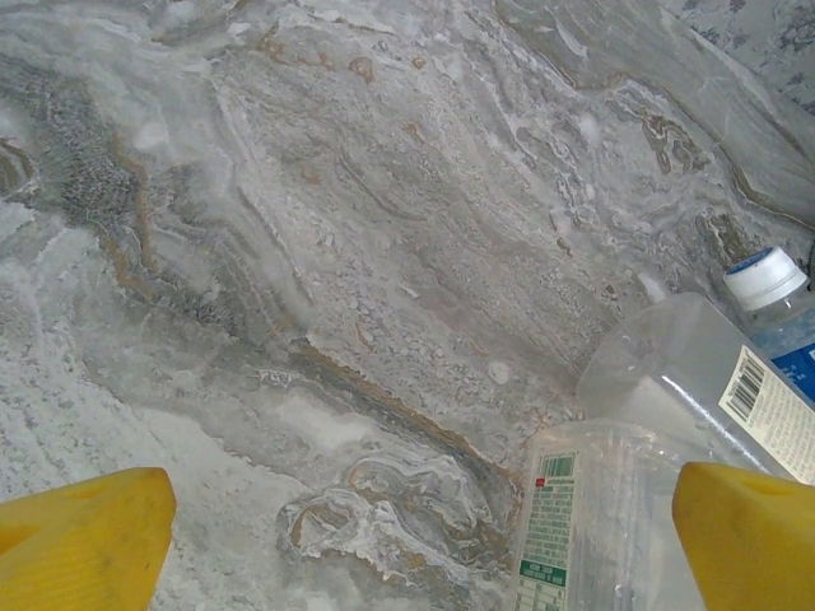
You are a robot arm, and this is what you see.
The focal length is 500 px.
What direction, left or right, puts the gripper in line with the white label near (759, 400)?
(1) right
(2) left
(1) right
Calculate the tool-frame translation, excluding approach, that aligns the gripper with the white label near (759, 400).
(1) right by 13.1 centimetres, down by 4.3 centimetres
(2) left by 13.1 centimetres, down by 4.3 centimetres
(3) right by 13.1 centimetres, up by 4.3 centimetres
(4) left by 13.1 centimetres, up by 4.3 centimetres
(1) right by 13.1 centimetres, down by 4.3 centimetres
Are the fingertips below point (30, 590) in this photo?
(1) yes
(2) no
(2) no
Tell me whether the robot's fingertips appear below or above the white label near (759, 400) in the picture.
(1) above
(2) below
(2) below
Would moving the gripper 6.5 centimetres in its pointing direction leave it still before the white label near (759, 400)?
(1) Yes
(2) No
(1) Yes
